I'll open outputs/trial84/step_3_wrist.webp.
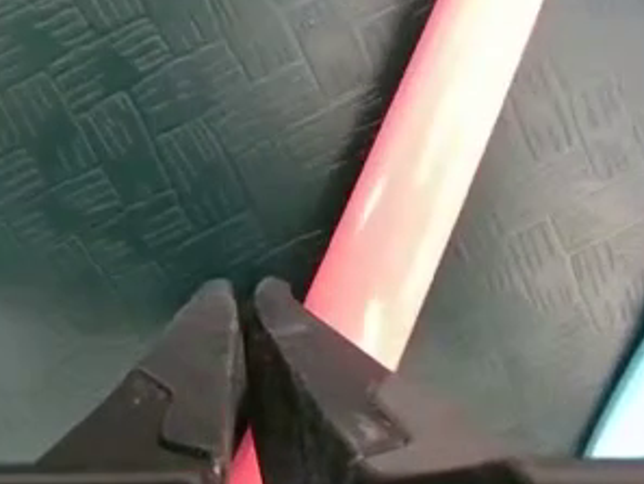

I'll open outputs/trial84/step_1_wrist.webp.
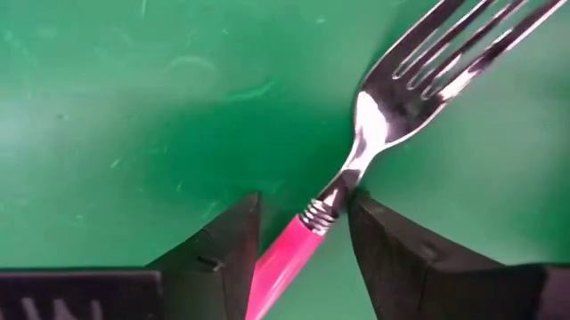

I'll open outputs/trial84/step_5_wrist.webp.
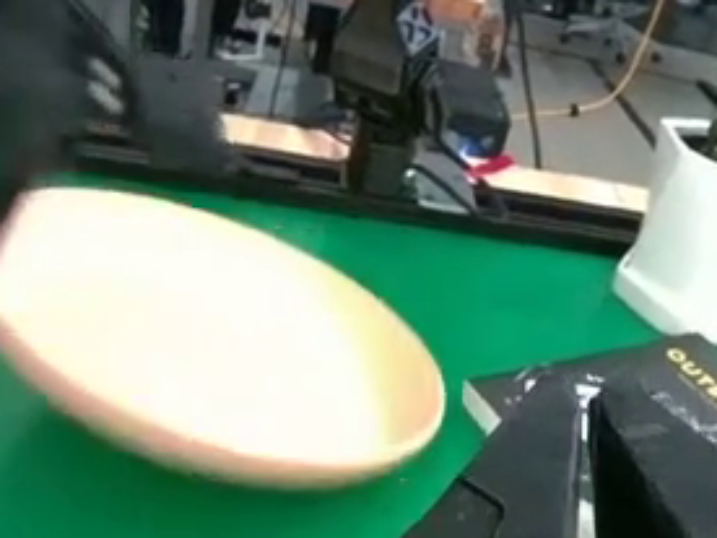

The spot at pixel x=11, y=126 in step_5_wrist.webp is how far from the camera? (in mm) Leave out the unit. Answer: 346
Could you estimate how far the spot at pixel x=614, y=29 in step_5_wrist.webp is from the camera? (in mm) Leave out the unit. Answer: 4129
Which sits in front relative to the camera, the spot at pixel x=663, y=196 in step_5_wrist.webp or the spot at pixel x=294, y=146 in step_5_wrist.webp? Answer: spot at pixel x=663, y=196 in step_5_wrist.webp
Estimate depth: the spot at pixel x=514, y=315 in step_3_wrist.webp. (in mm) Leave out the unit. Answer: 125
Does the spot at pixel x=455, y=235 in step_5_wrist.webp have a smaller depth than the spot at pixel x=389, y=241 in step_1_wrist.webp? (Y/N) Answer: N
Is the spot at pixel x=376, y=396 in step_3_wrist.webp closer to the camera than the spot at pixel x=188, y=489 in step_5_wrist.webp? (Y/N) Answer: Y
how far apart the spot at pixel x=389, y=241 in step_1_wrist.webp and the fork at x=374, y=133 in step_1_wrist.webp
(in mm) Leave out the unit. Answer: 40
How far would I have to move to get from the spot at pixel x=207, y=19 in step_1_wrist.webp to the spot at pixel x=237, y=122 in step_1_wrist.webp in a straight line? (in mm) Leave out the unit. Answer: 34
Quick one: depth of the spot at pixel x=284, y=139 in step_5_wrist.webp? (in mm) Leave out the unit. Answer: 774
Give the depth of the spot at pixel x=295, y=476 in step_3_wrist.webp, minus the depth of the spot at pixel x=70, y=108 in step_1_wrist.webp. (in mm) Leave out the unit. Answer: -26
